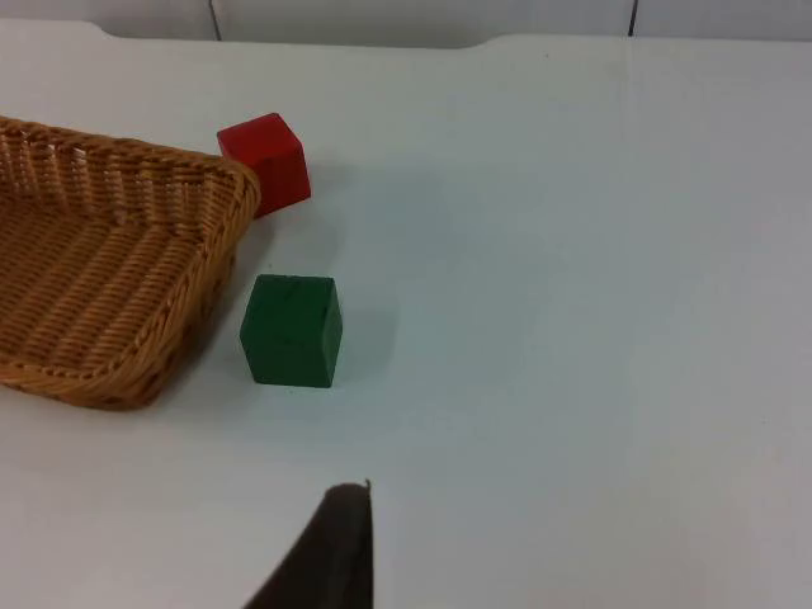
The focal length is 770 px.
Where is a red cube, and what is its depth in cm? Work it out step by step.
Position in the image: (263, 142)
Endpoints: (250, 120), (283, 205)
Apparent size = √((283 − 250)² + (205 − 120)²) = 91 px
True size ≈ 6.6 cm
Distance = focal length × true size / apparent size = 770 × 6.6 / 91 = 55.8 cm
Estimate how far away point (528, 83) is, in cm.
67.4
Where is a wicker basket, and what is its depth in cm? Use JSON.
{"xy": [122, 231], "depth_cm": 56.1}
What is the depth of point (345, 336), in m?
0.50
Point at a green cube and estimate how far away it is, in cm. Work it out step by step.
Position in the image: (292, 324)
Endpoints: (287, 385), (294, 277)
Apparent size = √((294 − 287)² + (385 − 277)²) = 108 px
True size ≈ 6.6 cm
Distance = focal length × true size / apparent size = 770 × 6.6 / 108 = 47.1 cm
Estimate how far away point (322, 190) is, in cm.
59.7
